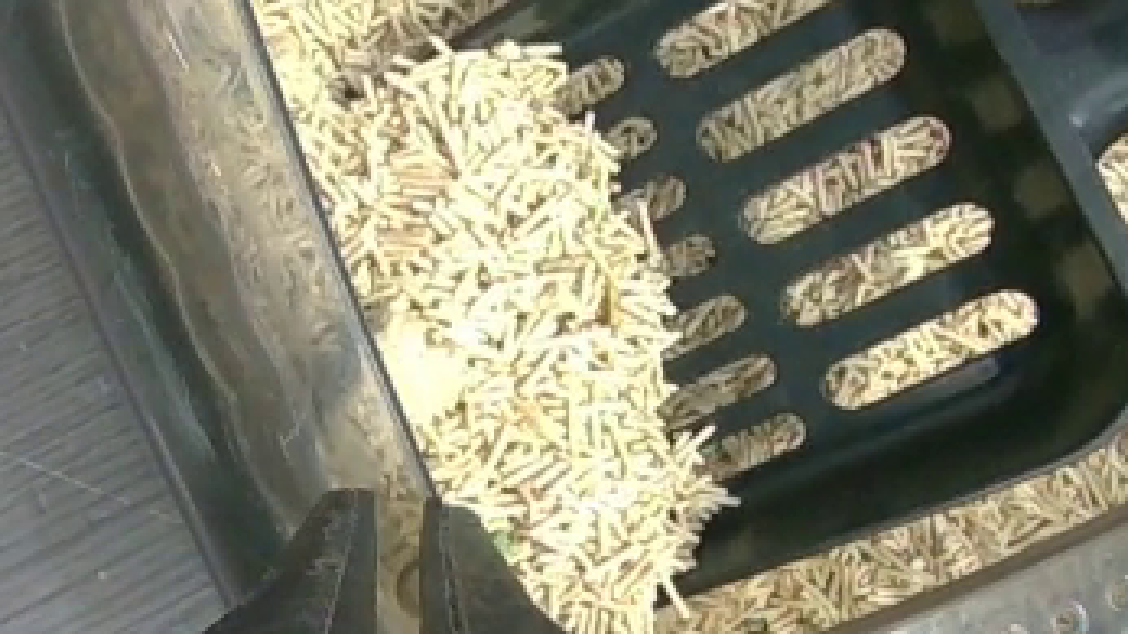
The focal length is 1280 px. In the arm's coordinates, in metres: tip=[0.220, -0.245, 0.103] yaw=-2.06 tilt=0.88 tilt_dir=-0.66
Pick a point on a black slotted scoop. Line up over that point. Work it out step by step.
Black slotted scoop: at (898, 209)
Where the gripper would land: (391, 520)
Offset right in the picture ≈ 0.083 m
Offset up in the picture ≈ 0.042 m
Picture right, in the arm's axes = (cos(yaw), sin(yaw)) = (cos(-2.06), sin(-2.06)) = (-0.470, -0.883)
Picture up, in the arm's axes = (-sin(yaw), cos(yaw)) = (0.883, -0.470)
Move = offset right × picture right + offset up × picture up = 0.083 × (-0.470, -0.883) + 0.042 × (0.883, -0.470) = (-0.002, -0.093) m
Target = tip + move = (0.220, -0.245) + (-0.002, -0.093) = (0.218, -0.338) m
Distance to move = √((-0.002)² + (-0.093)²) = 0.093 m
Already lined up (within 0.02 m)? 0.093 ≥ 0.02, so no
